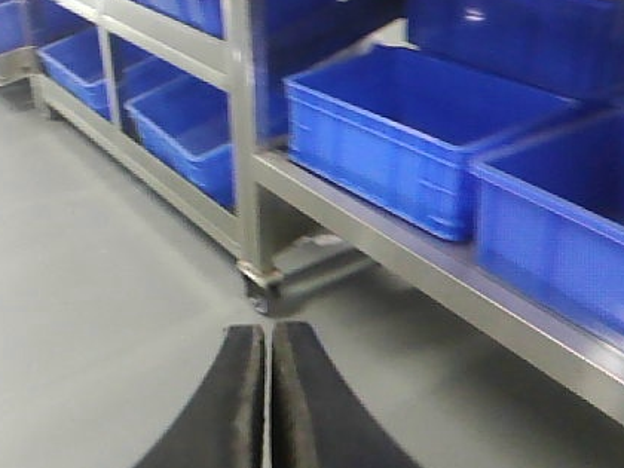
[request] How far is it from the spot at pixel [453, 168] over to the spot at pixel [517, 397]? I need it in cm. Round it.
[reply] 55cm
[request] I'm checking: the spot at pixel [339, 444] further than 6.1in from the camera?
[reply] no
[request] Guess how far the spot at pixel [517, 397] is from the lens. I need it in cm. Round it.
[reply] 143cm
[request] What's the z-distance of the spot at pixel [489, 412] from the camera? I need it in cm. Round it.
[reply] 140cm
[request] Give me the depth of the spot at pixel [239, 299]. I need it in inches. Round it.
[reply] 66in
